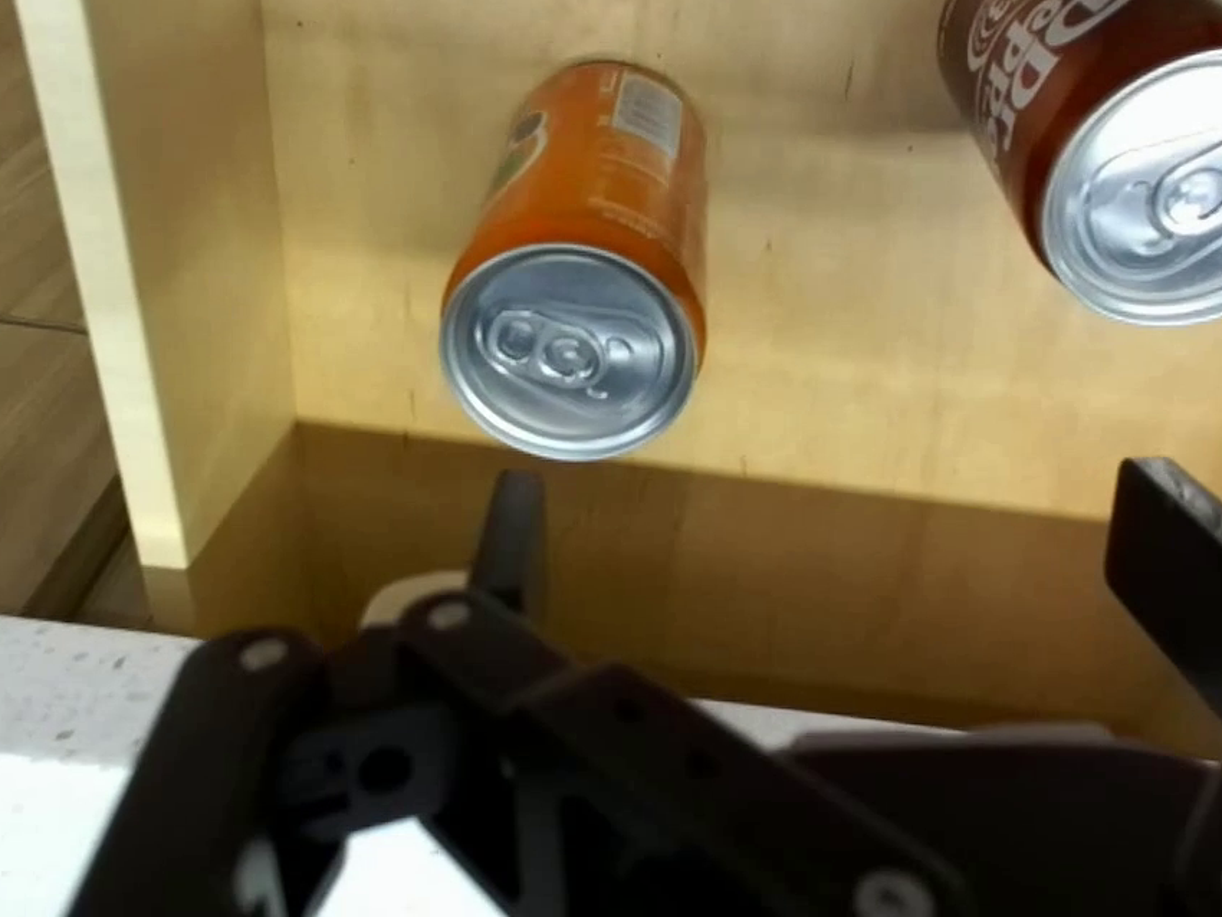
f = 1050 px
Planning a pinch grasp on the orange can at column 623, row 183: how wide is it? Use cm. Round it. Around 5 cm.
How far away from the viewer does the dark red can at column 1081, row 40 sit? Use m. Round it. Around 0.19 m.
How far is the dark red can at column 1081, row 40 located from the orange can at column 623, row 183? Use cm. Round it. Around 9 cm.
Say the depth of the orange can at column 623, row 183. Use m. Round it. Around 0.22 m.
